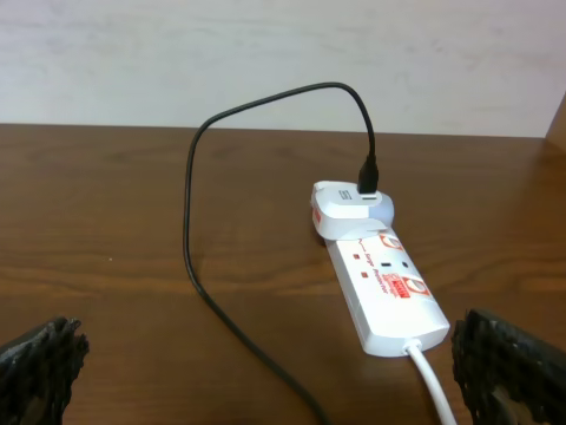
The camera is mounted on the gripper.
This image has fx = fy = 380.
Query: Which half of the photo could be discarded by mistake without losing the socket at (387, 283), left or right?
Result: left
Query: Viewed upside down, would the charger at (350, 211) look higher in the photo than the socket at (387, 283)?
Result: no
